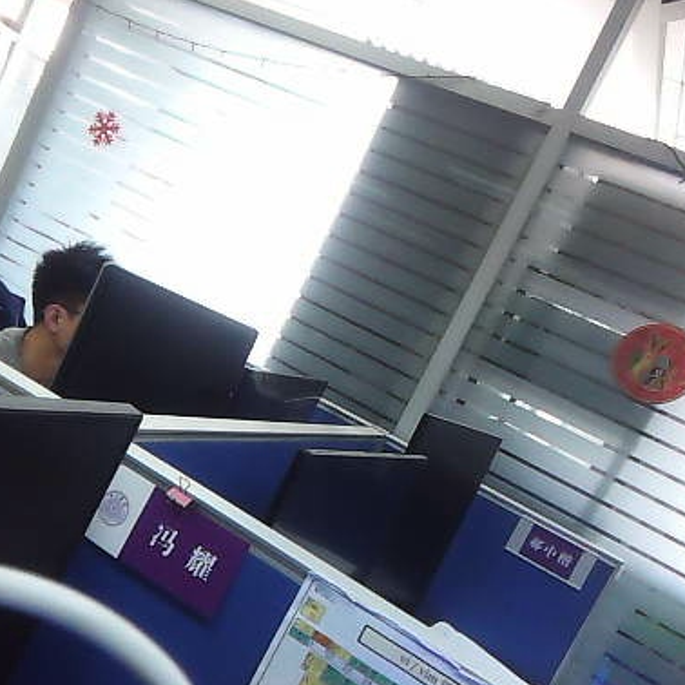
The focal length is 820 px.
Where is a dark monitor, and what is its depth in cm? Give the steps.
Location: (151, 348)
Opposite edges: (81, 327), (233, 391)
Size in pixels = sqrt((233 - 81)**2 + (391 - 327)**2) = 165 px
Real size ~ 27.5 cm
Depth = focal length * real size / size in pixels = 820 * 27.5 / 165 = 136.7 cm
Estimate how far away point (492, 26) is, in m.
3.064
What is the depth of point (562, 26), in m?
2.794
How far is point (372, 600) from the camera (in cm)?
74.8
